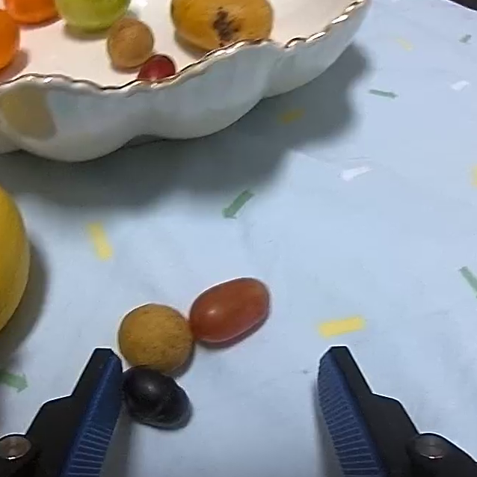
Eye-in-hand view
Operator: In the picture, is the red tomato near [229, 309] further left or further right than the dark small fruit near [156, 397]?
a: right
b: left
Robot: a: right
Operator: vertically in the picture, does the brown longan near [156, 336] go down or up to reach the light blue patterned cloth near [472, 247]?
a: up
b: down
Robot: a: up
Operator: Using the light blue patterned cloth near [472, 247] as the anchor, say whether the dark small fruit near [156, 397] is right or left of it in the image.
a: left
b: right
Robot: a: left
Operator: Tell me which way the brown longan near [156, 336] should move sideways to be centred in the frame.
a: left
b: right
Robot: b: right
Operator: Select right or left: which side of the light blue patterned cloth near [472, 247] is the white scalloped bowl near [211, 111] on in the image?
a: left
b: right
Robot: a: left
Operator: The dark small fruit near [156, 397] won't move. To reach it, does the white scalloped bowl near [211, 111] go up or down in the image?
a: up
b: down
Robot: b: down
Operator: With the white scalloped bowl near [211, 111] as the fixed target, is the red tomato near [229, 309] moved down or up in the image?
a: up
b: down
Robot: a: up
